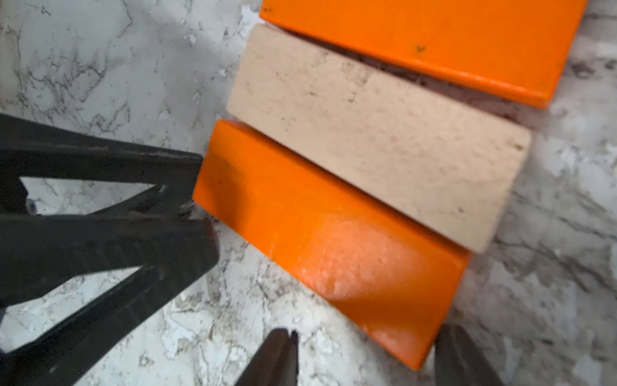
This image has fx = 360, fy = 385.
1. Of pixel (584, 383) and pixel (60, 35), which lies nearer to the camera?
pixel (584, 383)
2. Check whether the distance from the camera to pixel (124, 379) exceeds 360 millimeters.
No.
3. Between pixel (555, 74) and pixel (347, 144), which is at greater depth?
Pixel (347, 144) is farther.
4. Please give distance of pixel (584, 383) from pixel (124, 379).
Straight line: 166 millimeters.
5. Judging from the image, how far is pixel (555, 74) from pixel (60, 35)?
Roughly 224 millimeters.
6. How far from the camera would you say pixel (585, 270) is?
78 millimeters, roughly.
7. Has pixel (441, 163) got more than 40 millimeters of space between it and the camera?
Yes.
